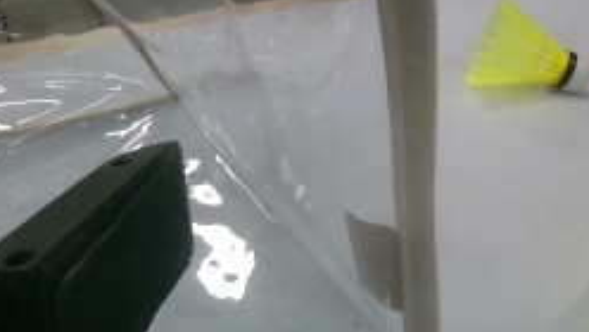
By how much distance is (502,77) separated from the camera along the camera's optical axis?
328 mm

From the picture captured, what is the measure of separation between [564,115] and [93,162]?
274 millimetres

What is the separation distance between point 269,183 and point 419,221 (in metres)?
0.141

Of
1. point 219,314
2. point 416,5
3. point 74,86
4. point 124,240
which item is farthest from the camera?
point 74,86

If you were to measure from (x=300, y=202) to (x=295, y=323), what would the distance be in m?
0.073

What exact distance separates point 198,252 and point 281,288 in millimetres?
39

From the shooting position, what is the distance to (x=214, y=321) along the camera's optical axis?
0.189m

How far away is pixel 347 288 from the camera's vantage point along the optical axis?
0.204 meters

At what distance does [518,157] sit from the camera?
0.269 meters

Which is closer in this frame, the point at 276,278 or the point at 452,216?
the point at 276,278

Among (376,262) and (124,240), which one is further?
(376,262)

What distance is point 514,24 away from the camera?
31.7cm

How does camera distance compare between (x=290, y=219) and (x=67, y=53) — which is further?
(x=67, y=53)

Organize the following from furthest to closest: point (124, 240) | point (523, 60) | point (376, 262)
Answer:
point (523, 60), point (376, 262), point (124, 240)

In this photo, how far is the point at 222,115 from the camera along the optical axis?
1.034 feet

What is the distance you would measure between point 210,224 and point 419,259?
0.120m

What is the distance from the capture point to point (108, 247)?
69 mm

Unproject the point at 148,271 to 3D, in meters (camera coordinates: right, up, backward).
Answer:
(-0.020, -0.015, -0.078)

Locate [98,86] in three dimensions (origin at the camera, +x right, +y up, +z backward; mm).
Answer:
(-129, 54, -368)

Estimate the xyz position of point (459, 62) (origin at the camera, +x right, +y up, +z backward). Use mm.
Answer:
(128, 80, -381)

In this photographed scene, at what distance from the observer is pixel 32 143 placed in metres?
0.297

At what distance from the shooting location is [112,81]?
14.67 inches

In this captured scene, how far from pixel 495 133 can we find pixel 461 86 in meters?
0.067
